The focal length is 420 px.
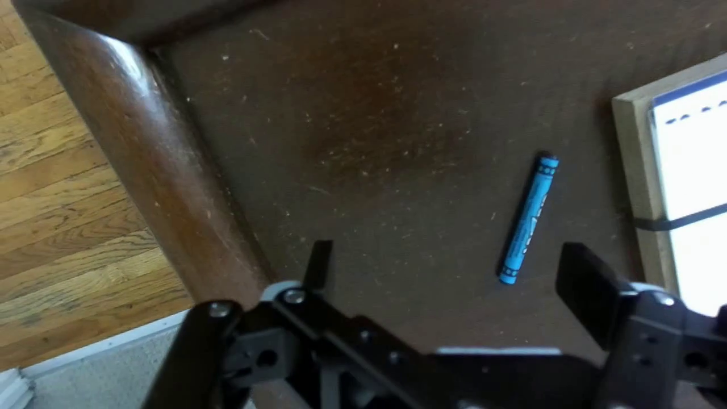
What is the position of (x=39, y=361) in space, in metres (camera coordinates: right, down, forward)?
(-0.834, 0.398, 1.065)

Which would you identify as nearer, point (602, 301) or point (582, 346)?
point (602, 301)

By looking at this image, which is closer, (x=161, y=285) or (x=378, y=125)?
(x=378, y=125)

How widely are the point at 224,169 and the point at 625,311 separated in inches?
7.19

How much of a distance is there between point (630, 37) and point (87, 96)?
247 mm

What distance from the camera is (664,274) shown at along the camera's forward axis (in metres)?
0.223

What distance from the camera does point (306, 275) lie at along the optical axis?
129 mm

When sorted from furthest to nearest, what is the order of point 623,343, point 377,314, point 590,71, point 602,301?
1. point 377,314
2. point 590,71
3. point 602,301
4. point 623,343

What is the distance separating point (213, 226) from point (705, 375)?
19.5 cm

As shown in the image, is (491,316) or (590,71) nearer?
(590,71)

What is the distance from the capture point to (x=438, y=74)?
203mm

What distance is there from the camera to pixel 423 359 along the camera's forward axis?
0.278ft

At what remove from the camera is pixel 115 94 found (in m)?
0.180

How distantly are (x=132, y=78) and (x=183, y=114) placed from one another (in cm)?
2.7

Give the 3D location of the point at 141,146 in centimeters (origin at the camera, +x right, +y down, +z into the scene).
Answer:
(-10.0, -2.6, 18.6)

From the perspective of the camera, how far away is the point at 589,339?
258mm

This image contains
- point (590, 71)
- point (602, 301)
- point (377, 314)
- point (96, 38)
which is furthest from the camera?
point (377, 314)

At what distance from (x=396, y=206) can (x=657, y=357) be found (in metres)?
0.150

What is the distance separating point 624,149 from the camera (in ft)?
0.704

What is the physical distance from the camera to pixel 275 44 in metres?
0.196

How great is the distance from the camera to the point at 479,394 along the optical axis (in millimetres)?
74

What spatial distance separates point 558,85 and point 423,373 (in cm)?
17.8

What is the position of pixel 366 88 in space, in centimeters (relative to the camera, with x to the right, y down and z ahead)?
(0.0, -5.7, 20.4)
